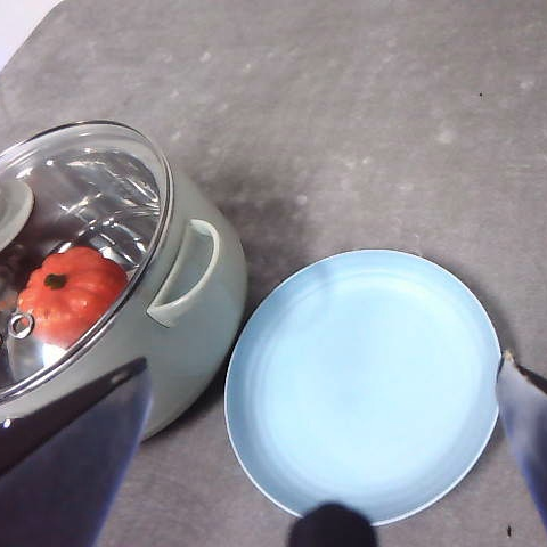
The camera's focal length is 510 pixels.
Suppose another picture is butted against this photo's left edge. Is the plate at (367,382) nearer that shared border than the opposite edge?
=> no
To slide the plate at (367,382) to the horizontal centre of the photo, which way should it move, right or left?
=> left
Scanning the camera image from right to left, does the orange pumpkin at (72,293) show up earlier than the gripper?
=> no
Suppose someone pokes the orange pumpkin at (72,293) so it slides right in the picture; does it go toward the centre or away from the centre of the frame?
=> toward the centre
